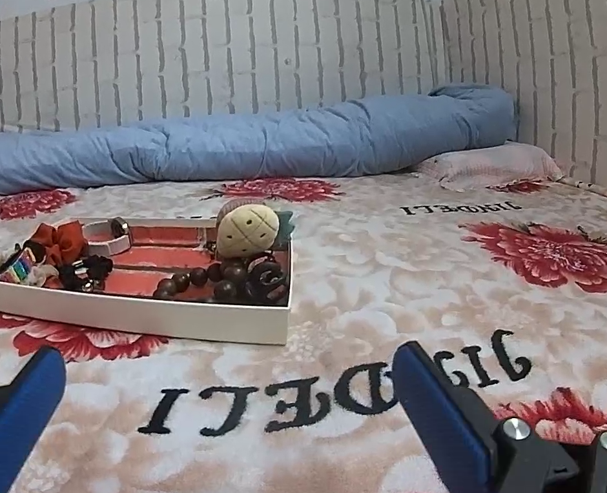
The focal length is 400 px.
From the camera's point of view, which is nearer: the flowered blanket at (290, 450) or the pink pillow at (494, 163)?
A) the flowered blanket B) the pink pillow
A)
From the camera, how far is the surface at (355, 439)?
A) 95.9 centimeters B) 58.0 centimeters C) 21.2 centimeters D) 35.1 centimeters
C)
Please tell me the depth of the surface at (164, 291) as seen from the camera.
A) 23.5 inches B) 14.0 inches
B)
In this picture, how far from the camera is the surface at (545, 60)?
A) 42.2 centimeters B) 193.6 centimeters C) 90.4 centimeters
C)
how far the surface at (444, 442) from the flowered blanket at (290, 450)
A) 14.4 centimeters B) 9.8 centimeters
A)
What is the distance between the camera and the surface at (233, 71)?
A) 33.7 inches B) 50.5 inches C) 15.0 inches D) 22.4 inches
B)
